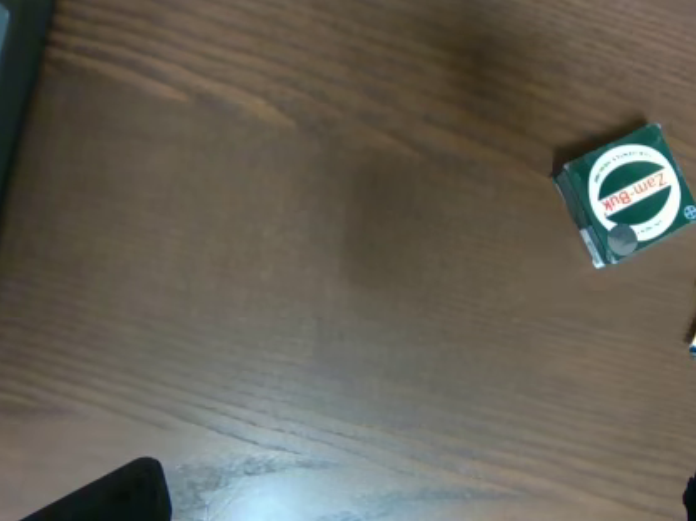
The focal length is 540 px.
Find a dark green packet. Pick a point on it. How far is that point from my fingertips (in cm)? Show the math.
Where the fingertips would meet: pixel (418, 490), depth ≈ 9.5 cm
Dark green packet: pixel (621, 186), depth ≈ 30.2 cm
Forward = object depth − fingertip depth = 30.2 − 9.5 = 20.7 cm
Right of the fingertips ≈ 11.1 cm
Down from the fingertips ≈ -9.6 cm
Distance = √(forward² + right² + down²) = √(20.7² + 11.1² + (-9.6)²) = 25.4 cm
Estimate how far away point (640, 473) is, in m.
0.32
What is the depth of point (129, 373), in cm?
29.2
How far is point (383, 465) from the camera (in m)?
0.30
